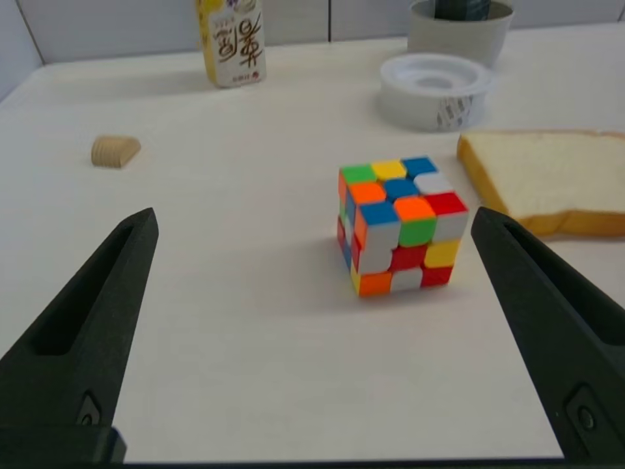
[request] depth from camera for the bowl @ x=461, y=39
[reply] ~45.2 cm
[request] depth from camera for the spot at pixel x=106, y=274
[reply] ~9.1 cm
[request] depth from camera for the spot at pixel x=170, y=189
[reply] ~33.3 cm
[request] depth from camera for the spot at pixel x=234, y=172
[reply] ~34.9 cm
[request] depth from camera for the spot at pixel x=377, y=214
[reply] ~22.0 cm
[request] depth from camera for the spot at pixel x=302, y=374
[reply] ~21.2 cm
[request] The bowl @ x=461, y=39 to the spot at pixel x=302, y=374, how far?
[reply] ~39.9 cm
